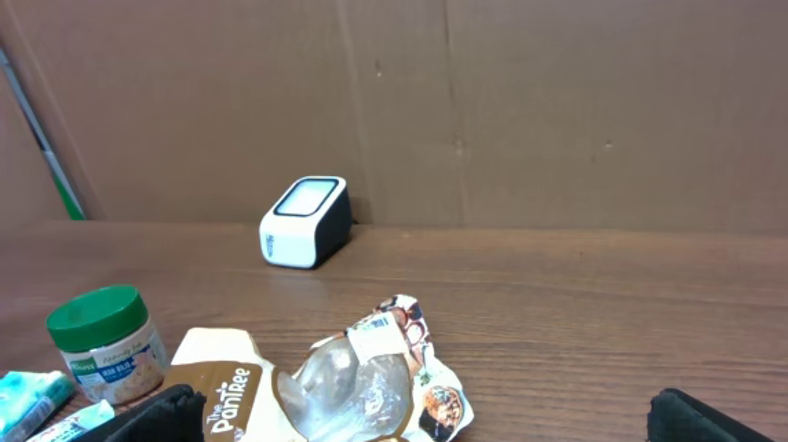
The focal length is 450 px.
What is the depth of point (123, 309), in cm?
36.2
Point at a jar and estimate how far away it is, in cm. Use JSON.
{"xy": [102, 331], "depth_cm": 35.1}
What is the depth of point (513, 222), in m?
0.63
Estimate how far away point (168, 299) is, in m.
0.55
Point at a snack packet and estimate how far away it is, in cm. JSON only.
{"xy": [372, 394], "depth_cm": 30.7}
